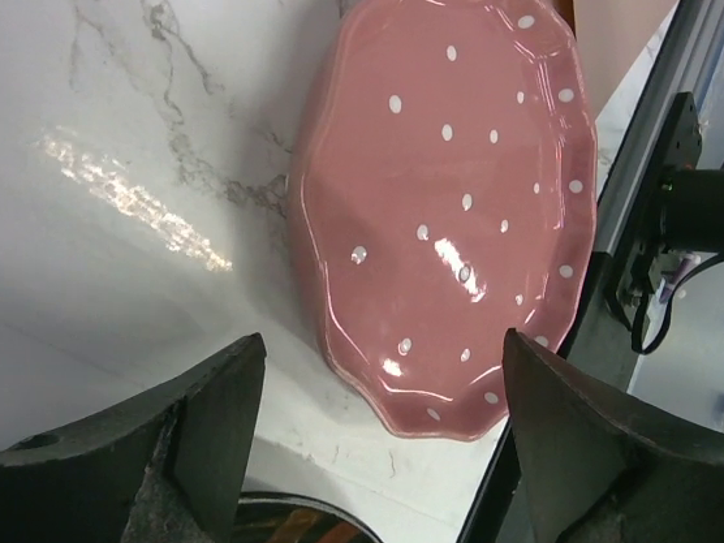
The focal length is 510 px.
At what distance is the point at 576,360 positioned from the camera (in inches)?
13.14

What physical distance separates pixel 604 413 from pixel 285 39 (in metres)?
0.14

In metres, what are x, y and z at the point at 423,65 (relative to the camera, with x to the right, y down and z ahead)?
(0.023, -0.077, 0.192)

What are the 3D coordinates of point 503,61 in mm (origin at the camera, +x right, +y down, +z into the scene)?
(63, -93, 224)

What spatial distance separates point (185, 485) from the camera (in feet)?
0.30

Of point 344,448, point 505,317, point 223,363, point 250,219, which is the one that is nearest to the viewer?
point 223,363

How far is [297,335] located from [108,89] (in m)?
0.09

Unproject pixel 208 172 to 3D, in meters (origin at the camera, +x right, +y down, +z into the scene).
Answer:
(-0.044, -0.029, 0.151)

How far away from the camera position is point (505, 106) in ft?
0.76

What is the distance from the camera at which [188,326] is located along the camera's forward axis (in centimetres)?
15.2

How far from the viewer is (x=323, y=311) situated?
15.5cm

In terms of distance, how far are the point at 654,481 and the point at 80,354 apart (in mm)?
131

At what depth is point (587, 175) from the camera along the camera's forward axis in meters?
0.27

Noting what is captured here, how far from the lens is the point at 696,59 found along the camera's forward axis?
432 millimetres

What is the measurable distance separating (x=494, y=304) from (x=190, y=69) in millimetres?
165

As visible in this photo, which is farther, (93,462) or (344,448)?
(344,448)

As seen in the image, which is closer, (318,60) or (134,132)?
(134,132)

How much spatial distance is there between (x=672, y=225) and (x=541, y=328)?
18.3 centimetres

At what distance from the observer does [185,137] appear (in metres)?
0.15

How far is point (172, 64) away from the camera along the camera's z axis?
141 millimetres

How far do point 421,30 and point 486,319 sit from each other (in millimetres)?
129

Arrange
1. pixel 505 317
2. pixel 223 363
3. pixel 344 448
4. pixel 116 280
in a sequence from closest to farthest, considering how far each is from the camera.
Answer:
pixel 223 363 → pixel 116 280 → pixel 344 448 → pixel 505 317

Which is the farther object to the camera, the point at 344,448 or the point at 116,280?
the point at 344,448
